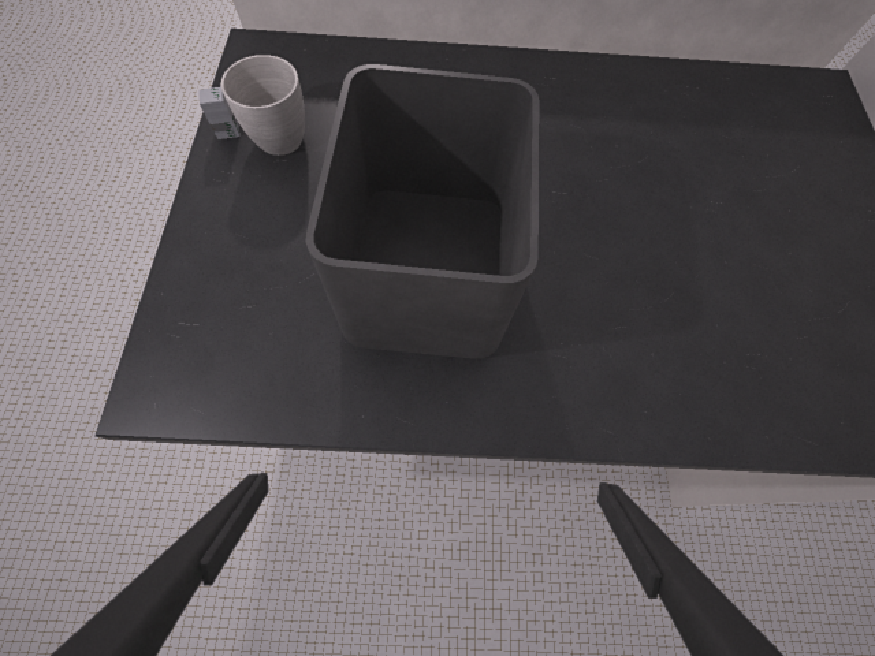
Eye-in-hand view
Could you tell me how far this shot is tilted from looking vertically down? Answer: around 23°
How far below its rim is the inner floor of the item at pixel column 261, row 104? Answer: around 9.5 cm
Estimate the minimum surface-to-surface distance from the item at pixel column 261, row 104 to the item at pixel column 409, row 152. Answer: around 12.1 cm
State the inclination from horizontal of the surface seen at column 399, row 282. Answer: around 90°
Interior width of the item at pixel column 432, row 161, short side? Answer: around 18.4 cm
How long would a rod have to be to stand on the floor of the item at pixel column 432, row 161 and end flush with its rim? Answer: around 18.7 cm
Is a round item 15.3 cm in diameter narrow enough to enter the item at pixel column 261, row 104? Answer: nope
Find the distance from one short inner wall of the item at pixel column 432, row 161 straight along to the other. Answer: around 22.7 cm
